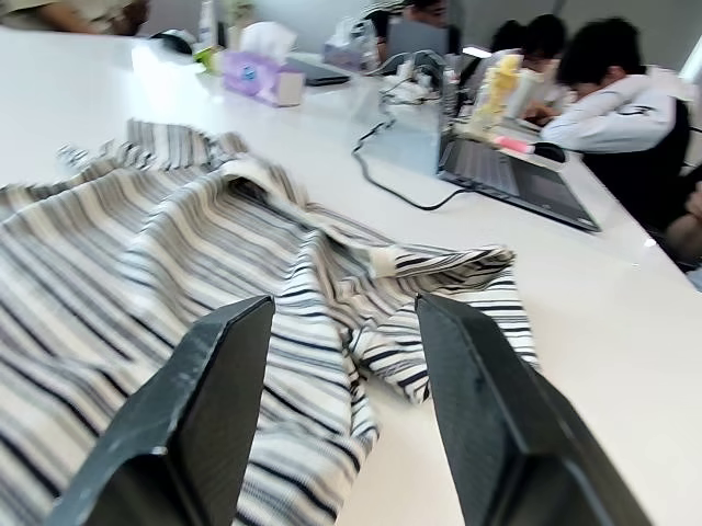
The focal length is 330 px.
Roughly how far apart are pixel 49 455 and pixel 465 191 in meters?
0.535

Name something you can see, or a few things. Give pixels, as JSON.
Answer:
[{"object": "laptop", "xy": [514, 181]}]

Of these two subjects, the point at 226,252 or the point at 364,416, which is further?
the point at 226,252

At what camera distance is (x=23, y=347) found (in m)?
0.152

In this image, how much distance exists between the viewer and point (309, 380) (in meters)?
0.178

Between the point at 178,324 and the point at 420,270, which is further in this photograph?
the point at 420,270

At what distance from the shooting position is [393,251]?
258 millimetres

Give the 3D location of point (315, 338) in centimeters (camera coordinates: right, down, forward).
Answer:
(-2.1, 3.3, 19.8)

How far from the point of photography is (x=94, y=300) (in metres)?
0.183

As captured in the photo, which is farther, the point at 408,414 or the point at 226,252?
the point at 226,252

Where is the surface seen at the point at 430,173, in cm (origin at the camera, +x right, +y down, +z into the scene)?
(13.0, -17.8, 54.7)

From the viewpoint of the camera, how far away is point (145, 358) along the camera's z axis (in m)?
0.165

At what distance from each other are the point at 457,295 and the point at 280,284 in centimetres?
14.0

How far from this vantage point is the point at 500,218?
0.470m

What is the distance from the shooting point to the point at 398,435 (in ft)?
0.562

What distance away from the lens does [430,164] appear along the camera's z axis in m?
0.586

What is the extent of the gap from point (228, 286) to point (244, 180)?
0.454ft
